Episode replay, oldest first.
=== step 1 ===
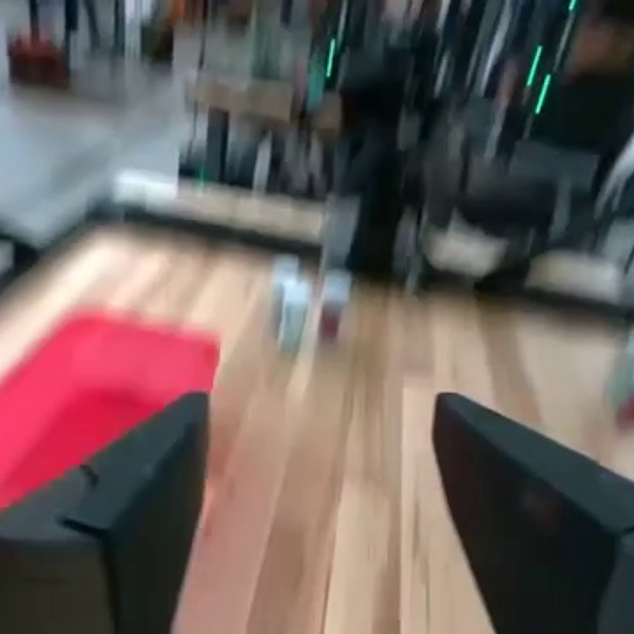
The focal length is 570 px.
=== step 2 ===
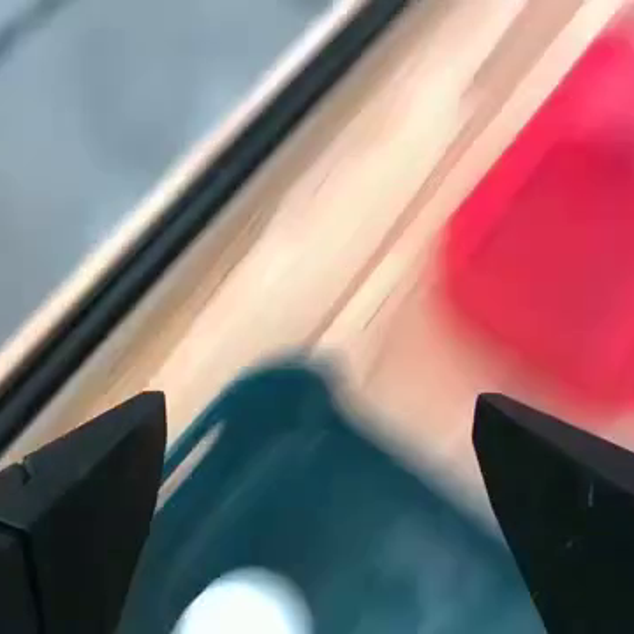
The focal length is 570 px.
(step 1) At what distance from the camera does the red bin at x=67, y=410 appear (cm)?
Approximately 46.8 centimeters.

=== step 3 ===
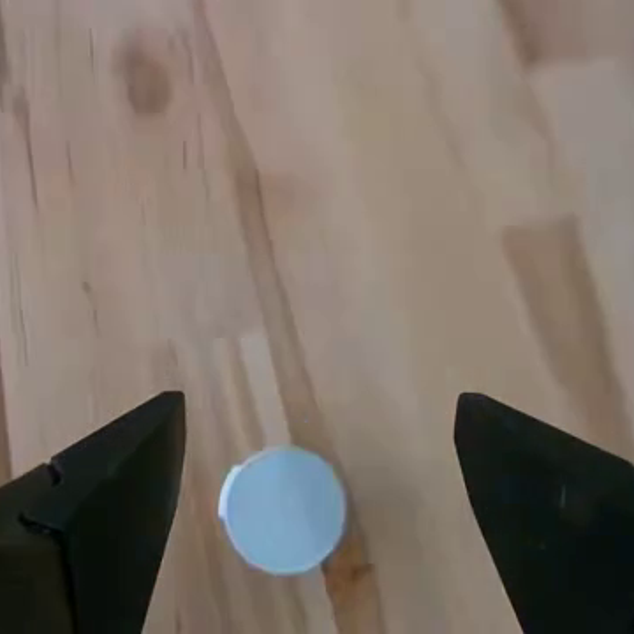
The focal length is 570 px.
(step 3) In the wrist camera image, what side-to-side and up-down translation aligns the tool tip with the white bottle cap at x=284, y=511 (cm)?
Slide 0.9 centimeters left and 2.5 centimeters down.

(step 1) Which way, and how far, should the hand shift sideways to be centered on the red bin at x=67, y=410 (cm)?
Roughly 18.6 centimeters left for the red bin at x=67, y=410.

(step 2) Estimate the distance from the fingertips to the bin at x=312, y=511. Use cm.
About 19.3 centimeters straight-line.

